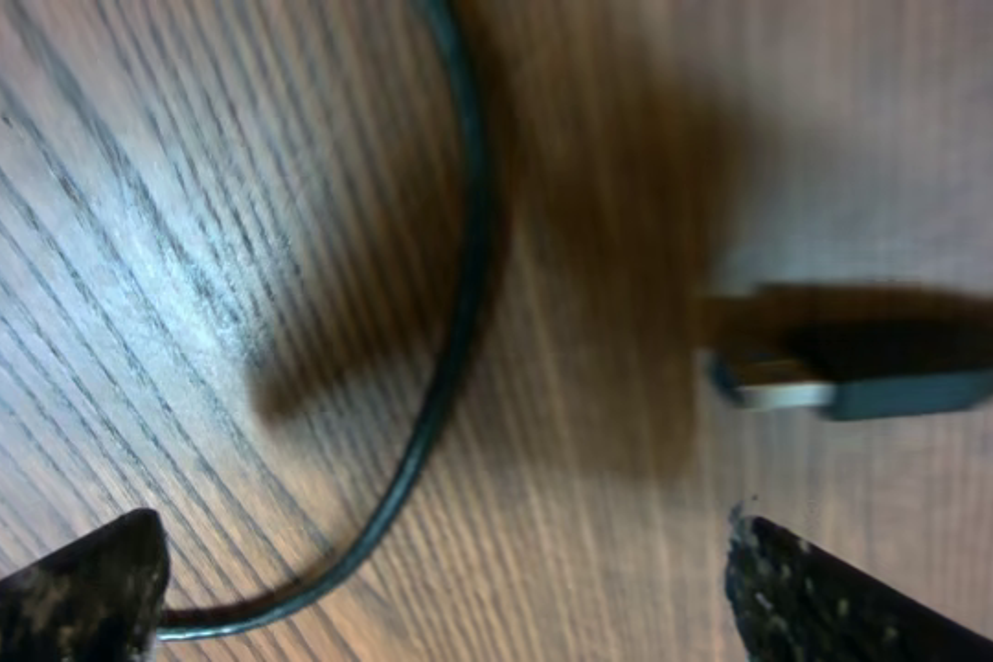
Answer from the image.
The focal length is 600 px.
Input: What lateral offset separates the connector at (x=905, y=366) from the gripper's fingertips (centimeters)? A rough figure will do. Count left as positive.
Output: -7
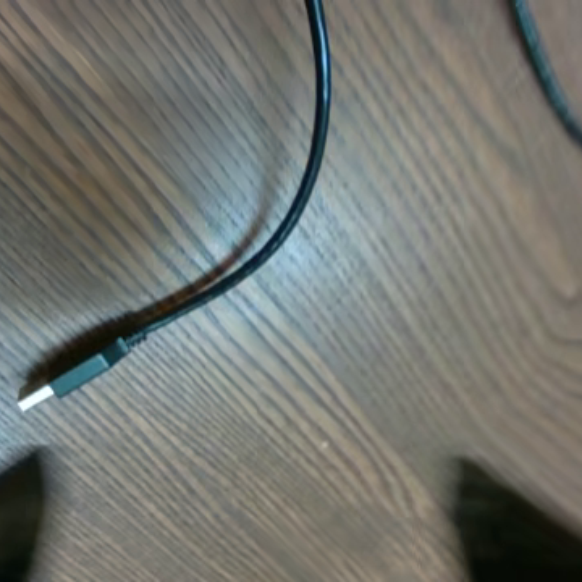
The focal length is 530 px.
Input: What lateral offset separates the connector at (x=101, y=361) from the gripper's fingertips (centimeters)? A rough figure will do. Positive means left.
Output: 5
